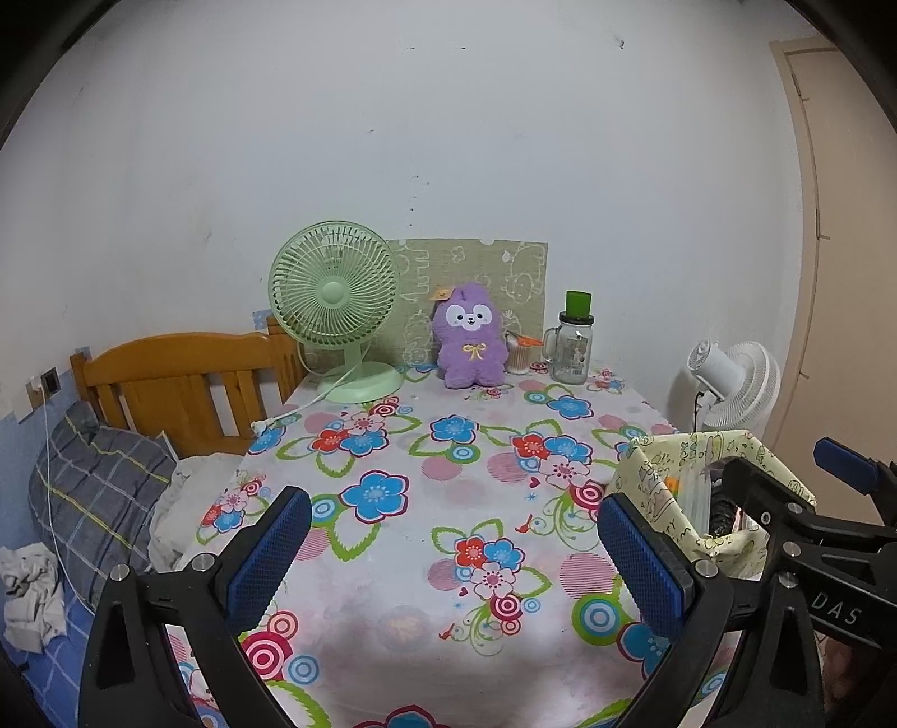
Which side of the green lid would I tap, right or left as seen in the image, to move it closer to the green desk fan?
Right.
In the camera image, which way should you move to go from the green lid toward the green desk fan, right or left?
Left.
